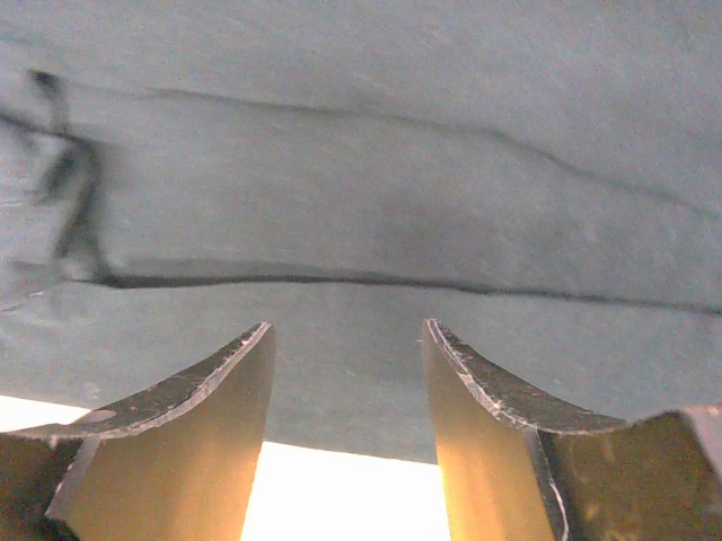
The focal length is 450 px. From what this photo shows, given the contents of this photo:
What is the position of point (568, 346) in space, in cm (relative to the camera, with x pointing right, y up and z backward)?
(9.4, -3.3, -20.4)

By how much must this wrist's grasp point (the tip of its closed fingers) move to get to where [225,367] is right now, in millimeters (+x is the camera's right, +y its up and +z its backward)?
(-26, -2, 48)

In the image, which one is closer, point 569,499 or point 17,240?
point 569,499

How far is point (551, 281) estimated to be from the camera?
0.636 feet

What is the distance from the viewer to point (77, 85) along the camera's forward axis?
19.3 centimetres

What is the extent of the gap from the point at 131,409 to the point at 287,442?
18.4 cm

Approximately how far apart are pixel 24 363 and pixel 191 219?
14.4 centimetres

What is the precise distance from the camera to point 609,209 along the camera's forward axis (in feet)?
0.589

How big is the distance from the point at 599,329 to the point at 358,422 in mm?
127

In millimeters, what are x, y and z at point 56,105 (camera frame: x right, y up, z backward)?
(-136, 75, -195)

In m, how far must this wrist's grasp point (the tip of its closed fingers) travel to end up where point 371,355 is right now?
0.074

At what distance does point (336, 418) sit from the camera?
0.237 meters

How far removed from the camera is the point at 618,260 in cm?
18.7

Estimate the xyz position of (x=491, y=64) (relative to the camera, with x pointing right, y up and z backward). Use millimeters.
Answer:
(49, 79, -168)

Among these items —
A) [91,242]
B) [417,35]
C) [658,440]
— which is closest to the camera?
[658,440]

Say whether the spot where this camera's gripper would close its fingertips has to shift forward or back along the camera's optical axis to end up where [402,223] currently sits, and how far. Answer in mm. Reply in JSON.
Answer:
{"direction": "forward", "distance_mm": 44}

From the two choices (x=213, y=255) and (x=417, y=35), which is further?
(x=213, y=255)

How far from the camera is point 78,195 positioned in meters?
0.202

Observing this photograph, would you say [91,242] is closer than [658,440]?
No

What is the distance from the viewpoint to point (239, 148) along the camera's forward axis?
0.192 metres

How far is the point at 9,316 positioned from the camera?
22.7cm

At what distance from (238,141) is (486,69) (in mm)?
105

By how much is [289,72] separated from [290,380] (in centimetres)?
14.7

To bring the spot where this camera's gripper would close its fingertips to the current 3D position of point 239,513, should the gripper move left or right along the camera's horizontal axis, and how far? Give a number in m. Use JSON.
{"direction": "left", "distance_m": 0.025}

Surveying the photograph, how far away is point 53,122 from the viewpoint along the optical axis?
196 millimetres

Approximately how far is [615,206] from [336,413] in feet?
0.537

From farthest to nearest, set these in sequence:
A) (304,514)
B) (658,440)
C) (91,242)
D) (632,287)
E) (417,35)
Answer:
(304,514) → (91,242) → (632,287) → (417,35) → (658,440)
